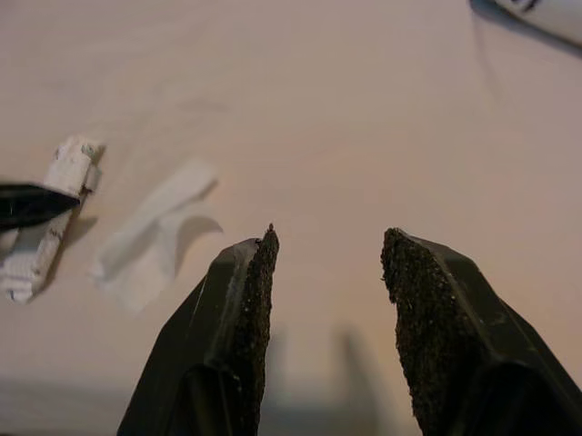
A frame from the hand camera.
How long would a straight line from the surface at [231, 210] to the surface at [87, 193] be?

around 117 mm

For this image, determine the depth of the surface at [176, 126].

around 337 mm

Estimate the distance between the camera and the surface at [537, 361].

around 58 mm

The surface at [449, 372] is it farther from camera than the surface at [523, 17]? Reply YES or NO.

NO

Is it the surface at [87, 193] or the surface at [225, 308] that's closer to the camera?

the surface at [225, 308]

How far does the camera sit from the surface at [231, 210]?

around 264 mm

